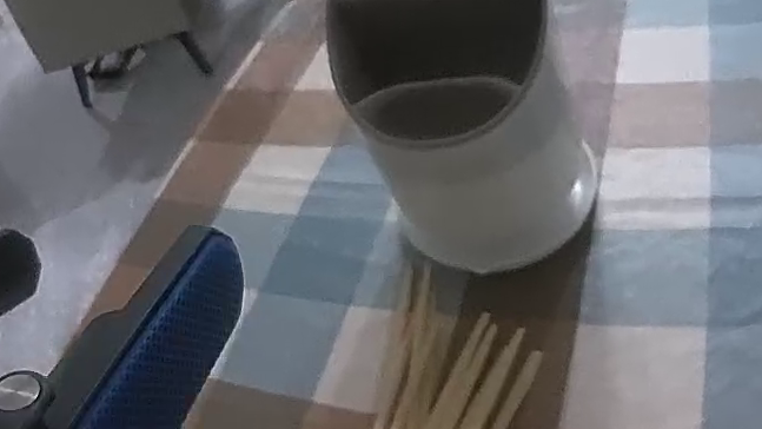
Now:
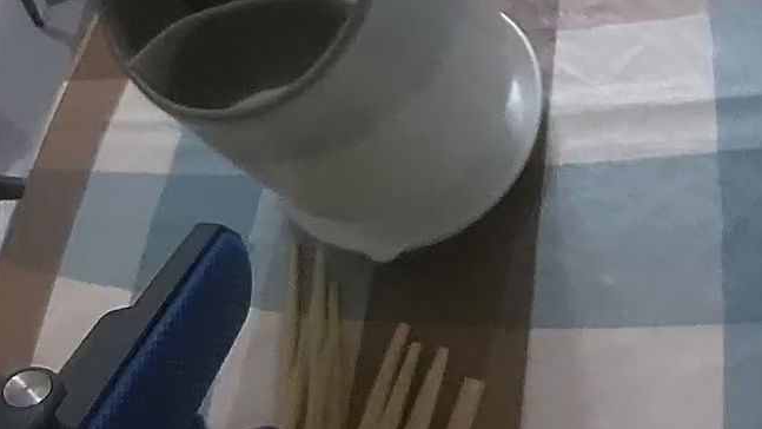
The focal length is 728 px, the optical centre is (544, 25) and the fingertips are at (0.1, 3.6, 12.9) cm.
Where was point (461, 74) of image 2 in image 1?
[552, 158]
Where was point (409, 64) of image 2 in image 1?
[528, 140]
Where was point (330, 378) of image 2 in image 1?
[428, 348]
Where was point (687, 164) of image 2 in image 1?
[687, 233]
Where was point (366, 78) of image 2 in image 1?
[511, 137]
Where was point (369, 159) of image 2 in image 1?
[483, 200]
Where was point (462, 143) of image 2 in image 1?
[543, 204]
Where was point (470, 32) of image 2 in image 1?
[563, 132]
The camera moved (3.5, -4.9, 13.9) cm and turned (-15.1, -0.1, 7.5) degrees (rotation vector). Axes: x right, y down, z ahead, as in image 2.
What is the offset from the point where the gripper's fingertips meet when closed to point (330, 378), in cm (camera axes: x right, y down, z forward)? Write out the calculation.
Same point in image 1: (428, 348)
Lens distortion: large, but it has little effect on this depth
With the camera's turn undone = (428, 348) rotated by (15.1, 0.1, -7.5) degrees = (466, 149)
Shift in y = 149 - 378 = -229 px
Pixels from centre = 149 - 25 = 124 px
Depth = (focal length * move down - pixels from centre * move ahead) / shift = (728 * (-4.9) - 124 * 13.9) / (-229) = (-3567.2 - 1723.6) / (-229) = -5290.8 / (-229) = 23.1 cm
Right of the camera: about -7.7 cm
Down from the camera: about 12.6 cm
From the fingertips = (right, down, depth) - fingertips = (-7.7, 12.6, 23.1) - (0.1, 3.6, 12.9) = (-7.8, 9.0, 10.2) cm
Between the fingers? no
